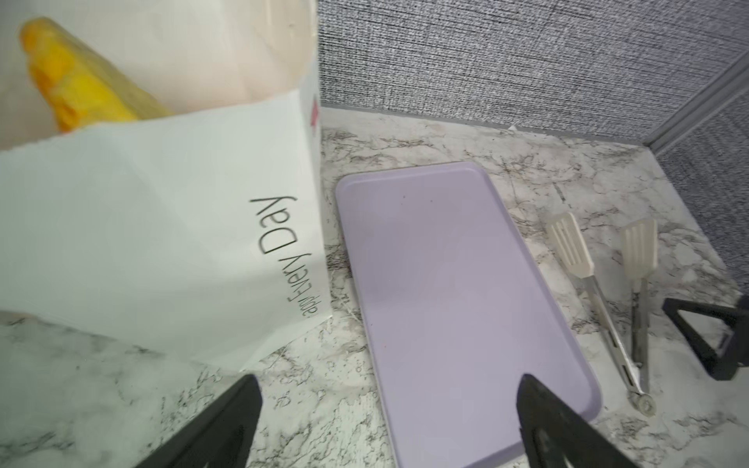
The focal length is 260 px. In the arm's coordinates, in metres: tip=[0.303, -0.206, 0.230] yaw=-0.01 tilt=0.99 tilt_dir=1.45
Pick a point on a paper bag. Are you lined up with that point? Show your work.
Paper bag: pixel (162, 226)
Where the gripper would land, going straight down: (347, 394)
Error right in the picture ~ -0.087 m
Error up in the picture ~ 0.051 m
Picture right, in the arm's axes = (cos(yaw), sin(yaw)) = (cos(-0.01), sin(-0.01)) = (1.000, -0.010)
Picture up, in the arm's axes = (-sin(yaw), cos(yaw)) = (0.010, 1.000)
Move = error right * picture right + error up * picture up = -0.087 * (1.000, -0.010) + 0.051 * (0.010, 1.000) = (-0.086, 0.052) m
New position = tip + move = (0.303, -0.206) + (-0.086, 0.052) = (0.217, -0.154) m
Distance to move = sqrt((-0.086)**2 + 0.052**2) = 0.100 m
Lined up (within 0.02 m)? 0.100 >= 0.02, so no
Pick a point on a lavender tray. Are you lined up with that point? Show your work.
Lavender tray: pixel (446, 284)
Where the gripper would land, going straight down: (347, 394)
Error right in the picture ~ 0.128 m
Error up in the picture ~ 0.125 m
Picture right, in the arm's axes = (cos(yaw), sin(yaw)) = (cos(-0.01), sin(-0.01)) = (1.000, -0.010)
Picture up, in the arm's axes = (-sin(yaw), cos(yaw)) = (0.010, 1.000)
Move = error right * picture right + error up * picture up = 0.128 * (1.000, -0.010) + 0.125 * (0.010, 1.000) = (0.129, 0.124) m
New position = tip + move = (0.303, -0.206) + (0.129, 0.124) = (0.432, -0.082) m
Distance to move = sqrt(0.129**2 + 0.124**2) = 0.179 m
Lined up (within 0.02 m)? 0.179 >= 0.02, so no
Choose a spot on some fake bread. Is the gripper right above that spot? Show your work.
Fake bread: pixel (77, 85)
Where the gripper would land, going straight down: (347, 394)
Error right in the picture ~ -0.140 m
Error up in the picture ~ 0.112 m
Picture right, in the arm's axes = (cos(yaw), sin(yaw)) = (cos(-0.01), sin(-0.01)) = (1.000, -0.010)
Picture up, in the arm's axes = (-sin(yaw), cos(yaw)) = (0.010, 1.000)
Move = error right * picture right + error up * picture up = -0.140 * (1.000, -0.010) + 0.112 * (0.010, 1.000) = (-0.139, 0.113) m
New position = tip + move = (0.303, -0.206) + (-0.139, 0.113) = (0.164, -0.093) m
Distance to move = sqrt((-0.139)**2 + 0.113**2) = 0.179 m
Lined up (within 0.02 m)? 0.179 >= 0.02, so no
